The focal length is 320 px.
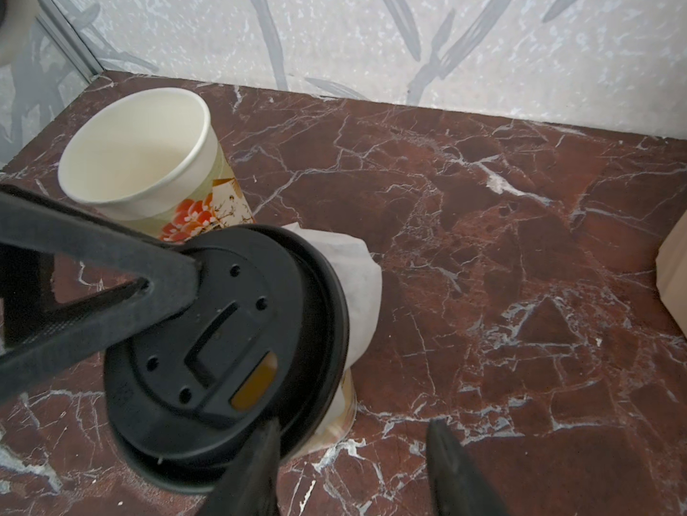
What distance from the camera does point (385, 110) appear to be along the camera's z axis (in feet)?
1.389

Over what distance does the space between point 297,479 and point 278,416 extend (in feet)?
0.599

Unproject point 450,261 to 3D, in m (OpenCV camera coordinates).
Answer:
(0.103, 0.003, 0.310)

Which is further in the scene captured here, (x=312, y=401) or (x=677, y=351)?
(x=677, y=351)

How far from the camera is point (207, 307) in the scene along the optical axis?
0.373ft

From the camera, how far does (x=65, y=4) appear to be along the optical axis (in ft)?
1.699

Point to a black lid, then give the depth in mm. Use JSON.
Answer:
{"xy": [223, 353], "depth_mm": 106}

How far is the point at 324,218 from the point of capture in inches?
14.01

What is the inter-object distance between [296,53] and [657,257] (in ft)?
1.531

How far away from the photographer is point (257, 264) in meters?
0.115

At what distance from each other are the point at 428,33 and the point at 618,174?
25.3 centimetres

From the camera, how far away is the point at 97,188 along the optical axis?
190 mm

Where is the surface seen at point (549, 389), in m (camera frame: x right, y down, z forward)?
(0.159, 0.094, 0.249)

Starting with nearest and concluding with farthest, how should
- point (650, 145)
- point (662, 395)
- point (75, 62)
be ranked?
point (662, 395), point (650, 145), point (75, 62)

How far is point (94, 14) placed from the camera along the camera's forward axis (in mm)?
514

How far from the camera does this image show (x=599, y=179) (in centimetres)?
33.0

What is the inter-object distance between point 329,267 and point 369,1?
376mm

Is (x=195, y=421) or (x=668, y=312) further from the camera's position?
(x=668, y=312)
